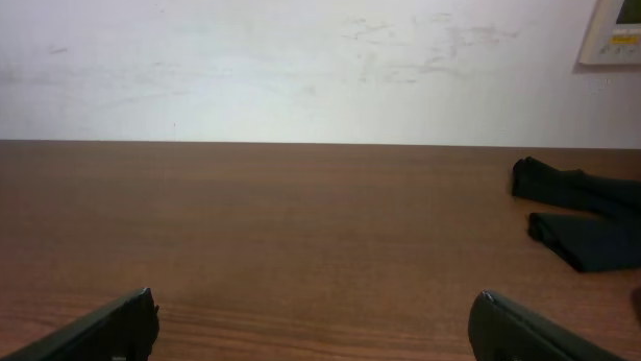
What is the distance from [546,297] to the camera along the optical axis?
1.013 feet

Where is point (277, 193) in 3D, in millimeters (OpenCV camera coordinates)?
(-60, 18, 477)

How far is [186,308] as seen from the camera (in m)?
0.30

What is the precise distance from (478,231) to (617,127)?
0.39 meters

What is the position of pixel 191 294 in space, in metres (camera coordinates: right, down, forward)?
(-0.123, 0.109, 0.318)

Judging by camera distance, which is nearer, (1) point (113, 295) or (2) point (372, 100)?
(1) point (113, 295)

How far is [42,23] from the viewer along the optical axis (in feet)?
1.88

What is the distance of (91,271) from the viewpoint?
34.6cm

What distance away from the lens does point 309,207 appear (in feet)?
1.46

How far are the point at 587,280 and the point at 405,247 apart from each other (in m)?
0.17

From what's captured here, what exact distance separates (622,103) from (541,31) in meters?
0.19

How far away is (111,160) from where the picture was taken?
1.920 feet

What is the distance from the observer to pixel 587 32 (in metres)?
0.51

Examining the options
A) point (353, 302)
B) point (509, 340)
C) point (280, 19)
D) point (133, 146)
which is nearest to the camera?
point (509, 340)

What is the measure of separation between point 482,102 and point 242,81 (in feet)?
1.35

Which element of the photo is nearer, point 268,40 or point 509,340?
point 509,340

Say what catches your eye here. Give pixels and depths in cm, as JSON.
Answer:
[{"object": "beige wall panel", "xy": [620, 28], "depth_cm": 49.3}, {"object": "white wall", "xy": [296, 69], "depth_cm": 57.3}]

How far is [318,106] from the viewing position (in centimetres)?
60.0
